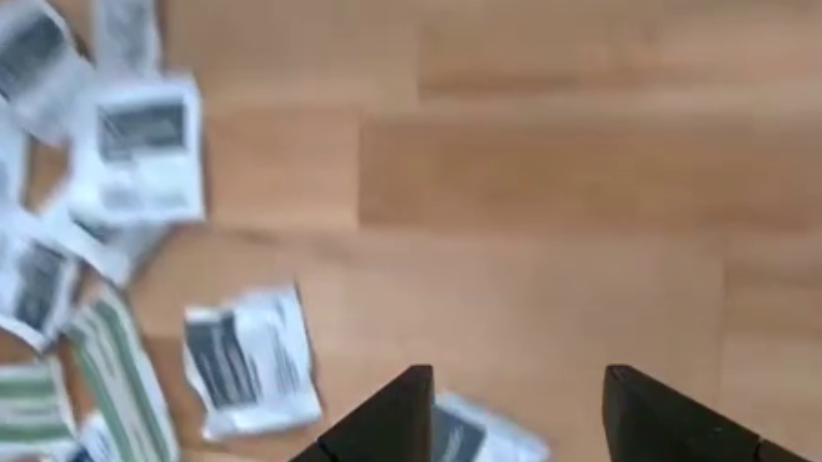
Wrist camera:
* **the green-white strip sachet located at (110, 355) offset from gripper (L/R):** Left: 15.8 cm
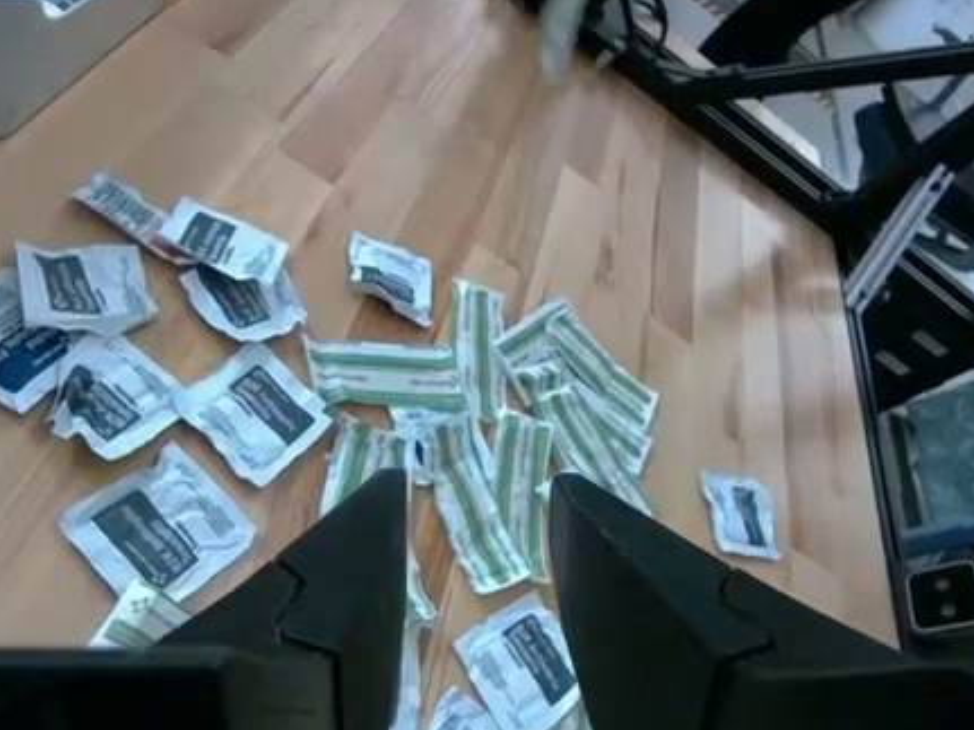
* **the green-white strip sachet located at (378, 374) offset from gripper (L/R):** Left: 3.2 cm
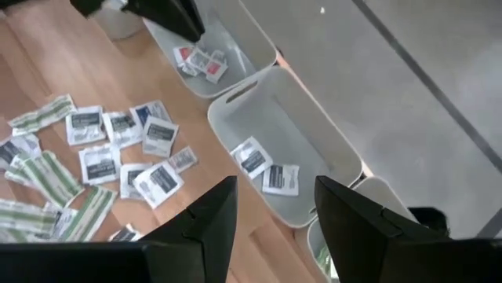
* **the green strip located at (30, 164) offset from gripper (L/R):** Left: 31.9 cm
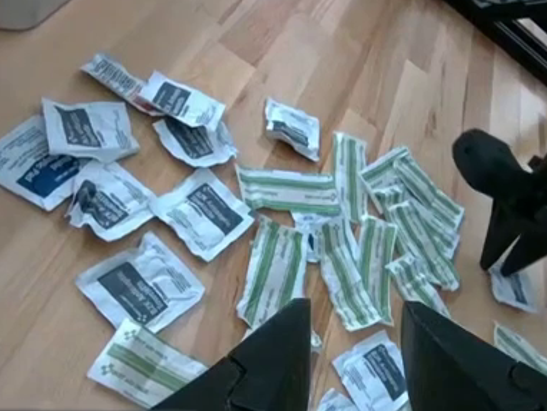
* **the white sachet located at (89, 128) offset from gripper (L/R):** Left: 15.5 cm
